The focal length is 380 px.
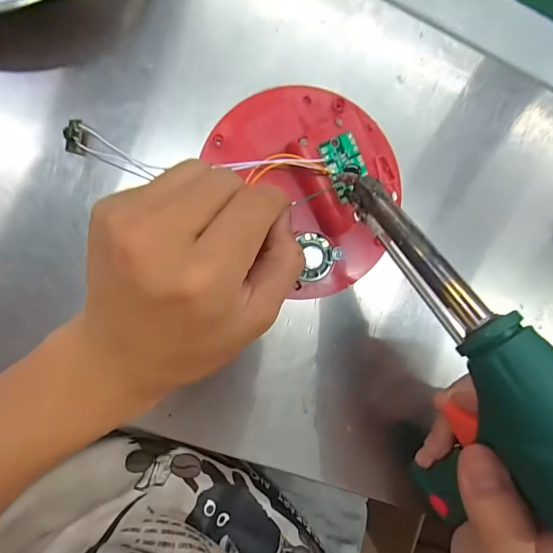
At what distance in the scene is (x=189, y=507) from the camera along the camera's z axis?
0.953ft

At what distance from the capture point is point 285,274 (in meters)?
0.182

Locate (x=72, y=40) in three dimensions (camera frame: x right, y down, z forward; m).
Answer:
(-0.136, -0.158, 0.254)

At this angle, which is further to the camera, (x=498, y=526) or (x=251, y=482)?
(x=251, y=482)

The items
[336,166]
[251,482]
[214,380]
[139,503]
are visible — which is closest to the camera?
[336,166]

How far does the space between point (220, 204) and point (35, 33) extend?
7.58 inches

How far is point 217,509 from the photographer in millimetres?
295

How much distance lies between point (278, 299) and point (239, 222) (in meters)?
0.049

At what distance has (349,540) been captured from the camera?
38.8cm

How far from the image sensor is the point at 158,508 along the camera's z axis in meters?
0.286

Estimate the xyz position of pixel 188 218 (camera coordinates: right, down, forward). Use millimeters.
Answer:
(-36, -23, 153)

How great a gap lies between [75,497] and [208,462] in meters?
0.095

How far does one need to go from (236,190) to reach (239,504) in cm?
26.2

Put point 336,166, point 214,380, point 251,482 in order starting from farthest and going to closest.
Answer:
point 214,380
point 251,482
point 336,166

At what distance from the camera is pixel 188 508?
290 mm

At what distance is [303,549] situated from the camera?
314 millimetres

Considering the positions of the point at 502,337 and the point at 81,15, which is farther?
the point at 81,15

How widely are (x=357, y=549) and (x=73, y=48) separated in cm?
50.8

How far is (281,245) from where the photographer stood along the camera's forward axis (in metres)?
0.182

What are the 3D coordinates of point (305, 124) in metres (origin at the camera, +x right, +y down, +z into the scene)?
(0.017, -0.090, 0.225)

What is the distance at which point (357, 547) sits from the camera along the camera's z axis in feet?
1.293

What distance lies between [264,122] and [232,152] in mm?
26
